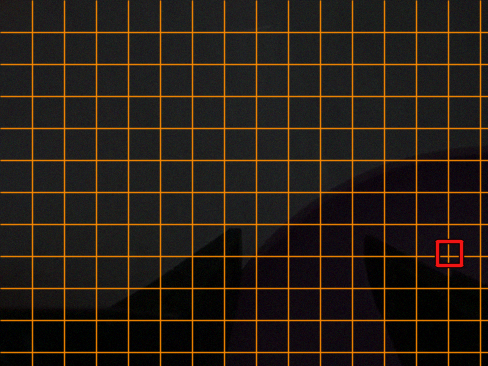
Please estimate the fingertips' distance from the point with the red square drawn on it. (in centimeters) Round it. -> The point with the red square drawn on it is 5 cm away.
